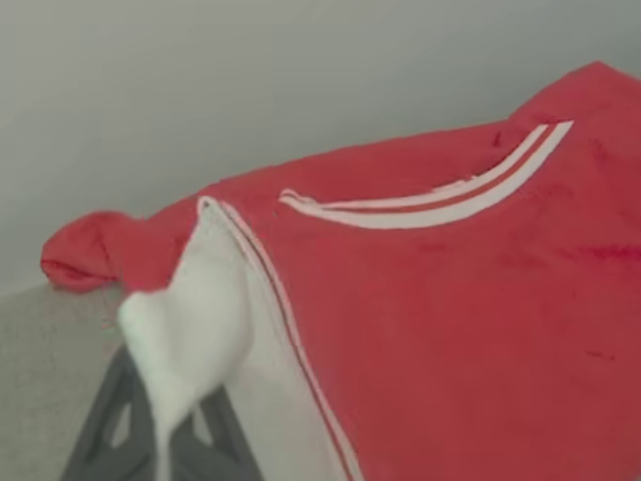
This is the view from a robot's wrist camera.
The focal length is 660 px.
Looking at this photo, is point (x=507, y=257) or point (x=331, y=6) farther from where the picture was taken? -> point (x=331, y=6)
dist point (x=206, y=142) to point (x=260, y=145)? -> approximately 4.2 cm
How far away from the viewer does point (x=206, y=142) sit? -> approximately 46.7 cm
